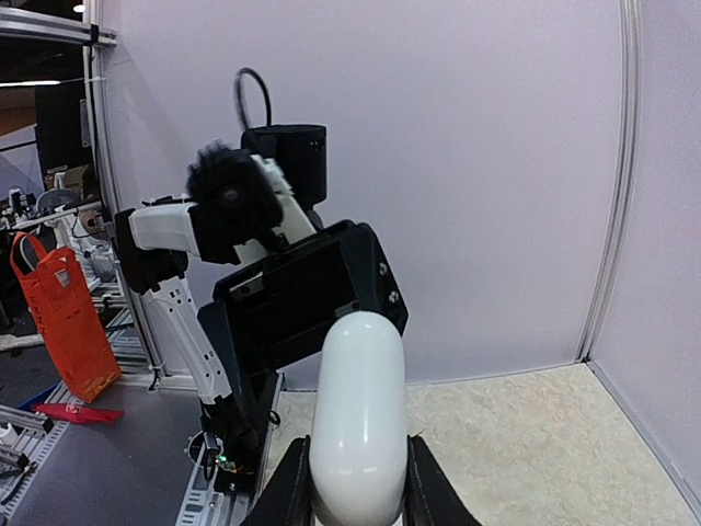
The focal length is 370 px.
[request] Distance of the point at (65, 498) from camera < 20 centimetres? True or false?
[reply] False
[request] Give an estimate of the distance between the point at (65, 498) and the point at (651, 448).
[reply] About 107.5 centimetres
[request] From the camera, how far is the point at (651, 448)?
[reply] About 48.6 centimetres
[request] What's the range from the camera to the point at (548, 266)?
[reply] About 70.5 centimetres
